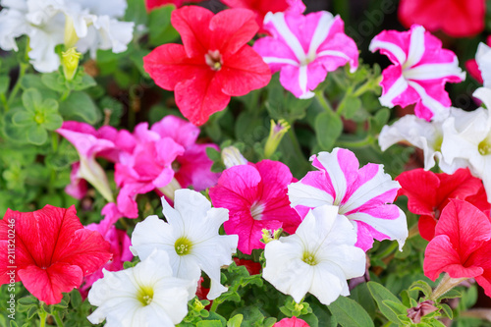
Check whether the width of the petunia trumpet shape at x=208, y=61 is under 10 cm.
Yes

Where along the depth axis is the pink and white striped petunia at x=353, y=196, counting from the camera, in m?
Approximately 0.439 m

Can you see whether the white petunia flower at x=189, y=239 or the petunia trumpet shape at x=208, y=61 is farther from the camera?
The petunia trumpet shape

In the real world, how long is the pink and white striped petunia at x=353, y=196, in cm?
Approximately 6.3 cm

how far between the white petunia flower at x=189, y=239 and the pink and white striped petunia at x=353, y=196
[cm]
Approximately 9.6 cm

